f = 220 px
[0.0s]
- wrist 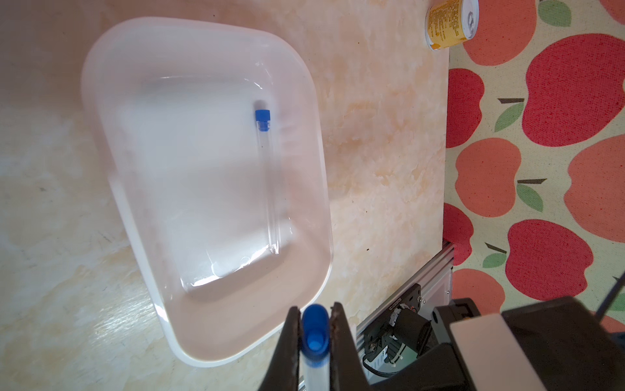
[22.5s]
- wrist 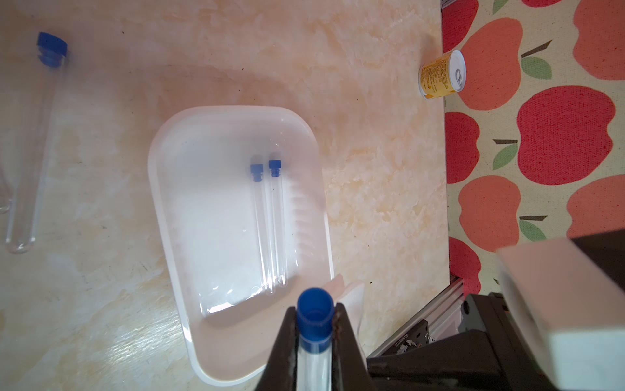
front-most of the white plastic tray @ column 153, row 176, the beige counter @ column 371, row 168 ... The white plastic tray
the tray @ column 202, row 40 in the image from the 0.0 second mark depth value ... 6.0in
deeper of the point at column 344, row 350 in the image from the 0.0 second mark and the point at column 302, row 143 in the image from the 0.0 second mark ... The point at column 302, row 143 in the image from the 0.0 second mark
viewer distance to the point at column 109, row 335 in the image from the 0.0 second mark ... 7.4in
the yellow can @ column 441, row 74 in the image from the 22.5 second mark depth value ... 17.3in
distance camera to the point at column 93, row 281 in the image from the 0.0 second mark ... 7.0in
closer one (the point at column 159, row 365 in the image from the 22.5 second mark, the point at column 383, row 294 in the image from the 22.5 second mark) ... The point at column 159, row 365 in the image from the 22.5 second mark
